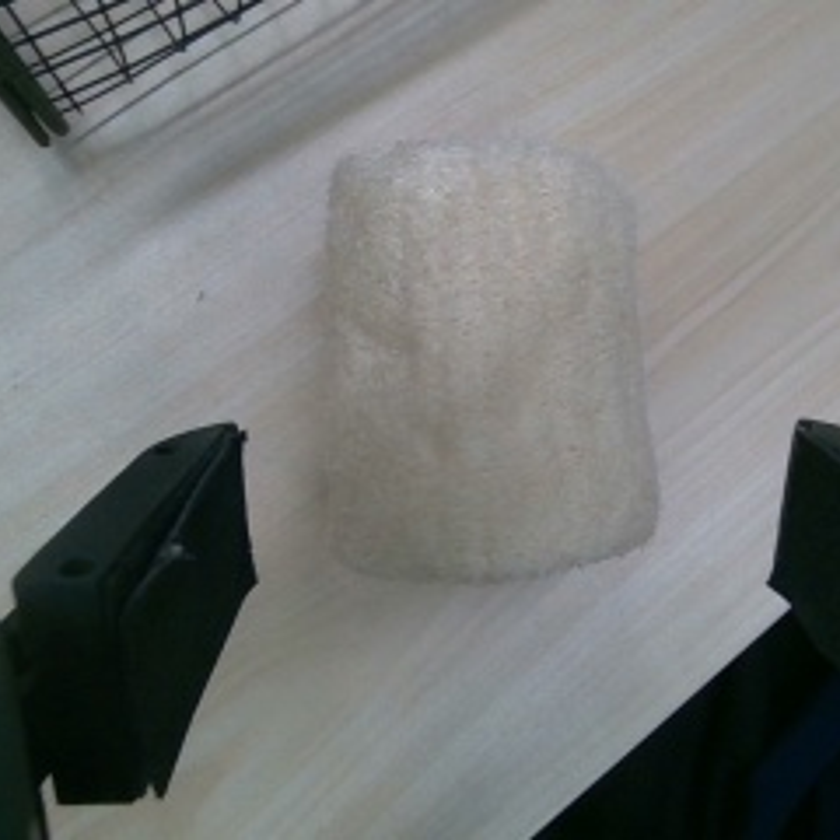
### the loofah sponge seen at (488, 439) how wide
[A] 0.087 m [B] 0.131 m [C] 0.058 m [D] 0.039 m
[C]

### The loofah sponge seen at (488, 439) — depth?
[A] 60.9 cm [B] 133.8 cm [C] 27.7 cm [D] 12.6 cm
[D]

